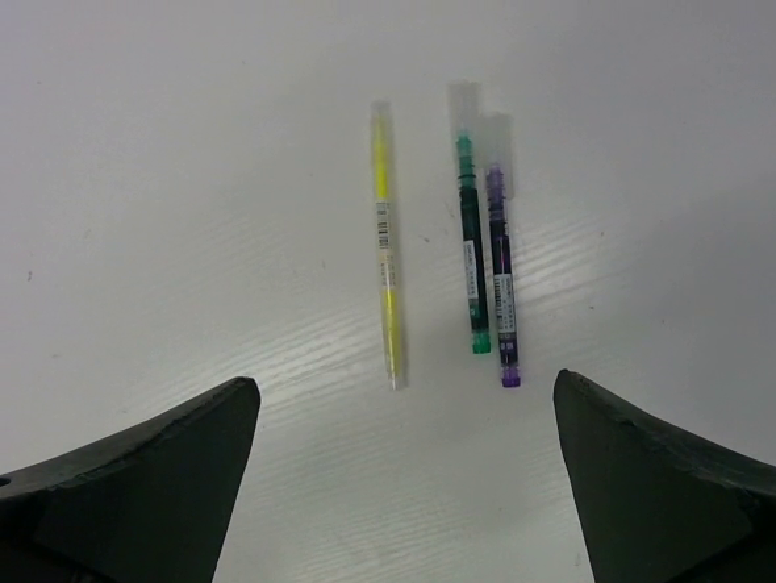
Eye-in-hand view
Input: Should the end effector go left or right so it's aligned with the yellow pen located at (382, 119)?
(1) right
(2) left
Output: 2
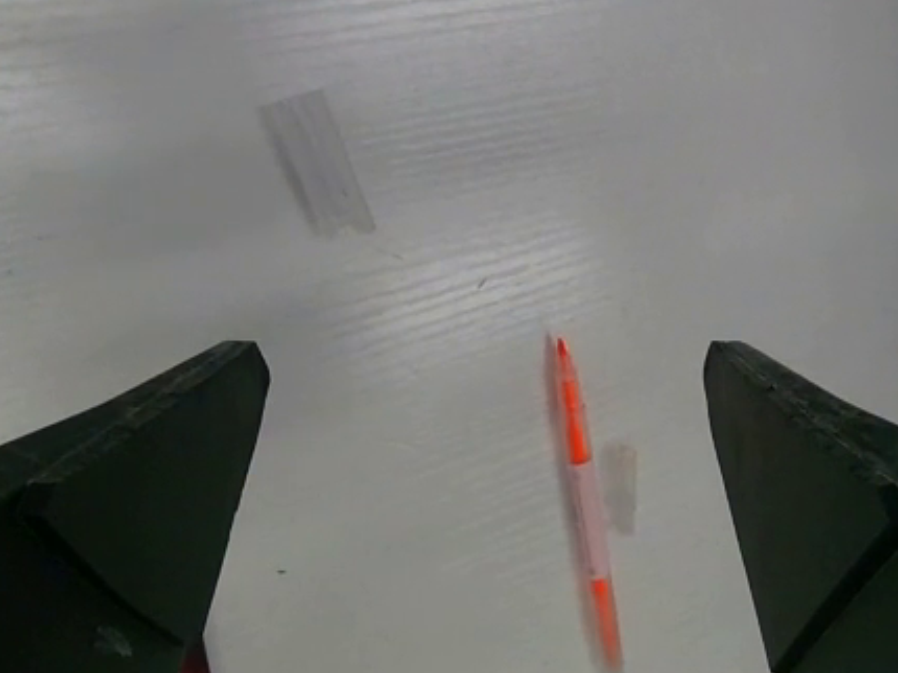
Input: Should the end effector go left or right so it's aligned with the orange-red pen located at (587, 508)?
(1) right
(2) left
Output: 1
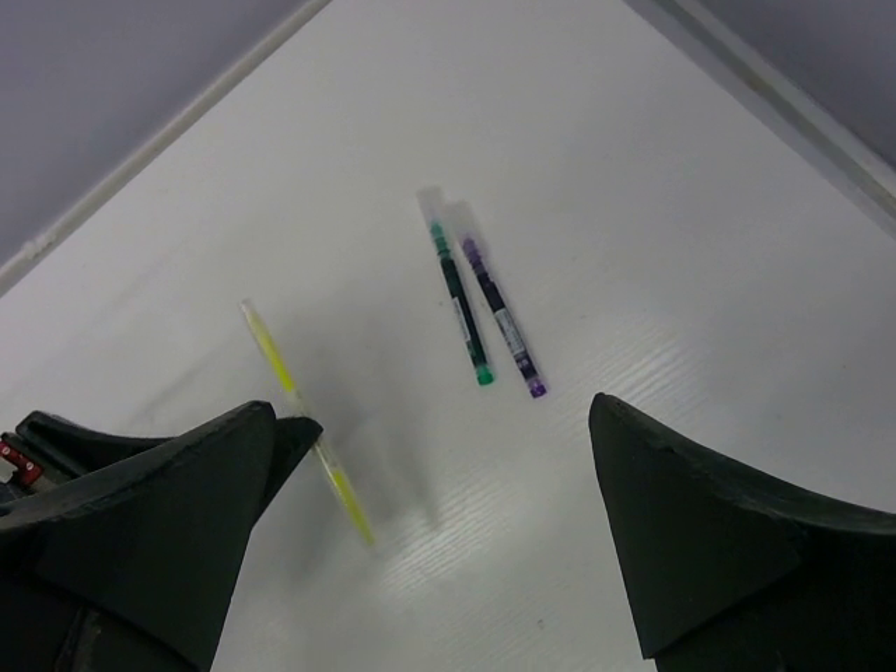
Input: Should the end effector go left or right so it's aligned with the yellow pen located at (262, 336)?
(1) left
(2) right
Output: 1
